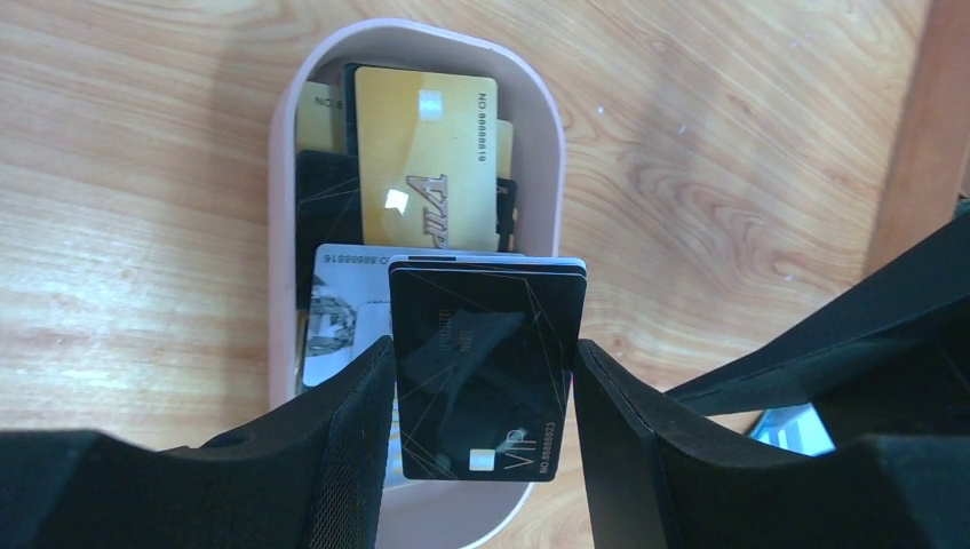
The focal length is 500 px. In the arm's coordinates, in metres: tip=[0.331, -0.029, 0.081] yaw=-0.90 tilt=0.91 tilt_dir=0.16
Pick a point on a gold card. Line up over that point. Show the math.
Gold card: at (426, 111)
Spot straight below the gripper: (491, 340)
Error right in the image ≈ -0.003 m
Error up in the image ≈ 0.074 m
Image right, in the arm's axes = (cos(yaw), sin(yaw)) = (cos(-0.90), sin(-0.90)) = (0.622, -0.783)
Image up, in the arm's axes = (-sin(yaw), cos(yaw)) = (0.783, 0.622)
Move = error right · image right + error up · image up = -0.003 · (0.622, -0.783) + 0.074 · (0.783, 0.622) = (0.056, 0.048) m
New position = tip + move = (0.331, -0.029) + (0.056, 0.048) = (0.387, 0.019) m
Distance to move = √(0.056² + 0.048²) = 0.074 m
Lined up before the move (within 0.02 m)? 0.074 ≥ 0.02, so no
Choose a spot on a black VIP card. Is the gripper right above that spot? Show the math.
Black VIP card: at (486, 319)
Spot straight below the gripper: (491, 340)
Error right in the image ≈ -0.005 m
Error up in the image ≈ 0.008 m
Image right, in the arm's axes = (cos(yaw), sin(yaw)) = (cos(-0.90), sin(-0.90)) = (0.622, -0.783)
Image up, in the arm's axes = (-sin(yaw), cos(yaw)) = (0.783, 0.622)
Move = error right · image right + error up · image up = -0.005 · (0.622, -0.783) + 0.008 · (0.783, 0.622) = (0.003, 0.009) m
New position = tip + move = (0.331, -0.029) + (0.003, 0.009) = (0.334, -0.020) m
Distance to move = √(0.003² + 0.009²) = 0.009 m
Lined up (within 0.02 m)? 0.009 < 0.02, so yes
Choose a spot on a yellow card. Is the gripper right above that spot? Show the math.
Yellow card: at (321, 97)
Spot straight below the gripper: (491, 340)
Error right in the image ≈ -0.037 m
Error up in the image ≈ 0.076 m
Image right, in the arm's axes = (cos(yaw), sin(yaw)) = (cos(-0.90), sin(-0.90)) = (0.622, -0.783)
Image up, in the arm's axes = (-sin(yaw), cos(yaw)) = (0.783, 0.622)
Move = error right · image right + error up · image up = -0.037 · (0.622, -0.783) + 0.076 · (0.783, 0.622) = (0.036, 0.076) m
New position = tip + move = (0.331, -0.029) + (0.036, 0.076) = (0.367, 0.047) m
Distance to move = √(0.036² + 0.076²) = 0.084 m
Lined up (within 0.02 m)? 0.084 ≥ 0.02, so no
